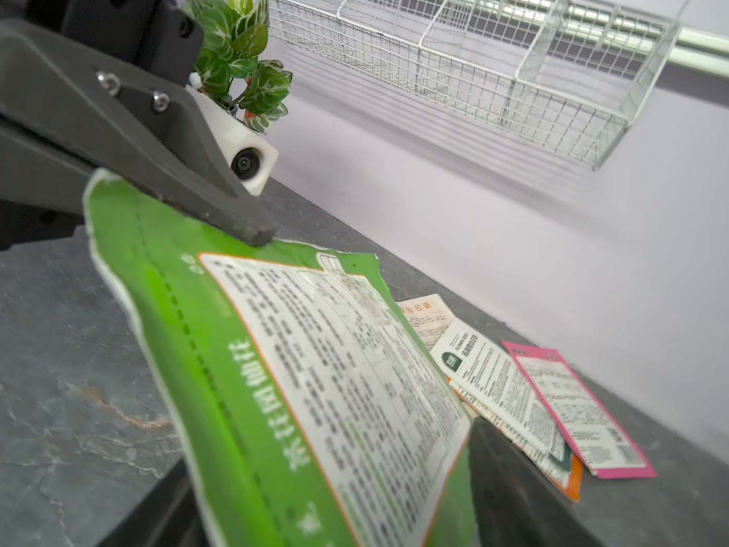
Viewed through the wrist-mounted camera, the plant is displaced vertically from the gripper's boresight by 11.9 centimeters up.
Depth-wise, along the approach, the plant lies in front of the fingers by 32.2 centimeters.
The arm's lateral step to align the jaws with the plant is 11.2 centimeters to the left.
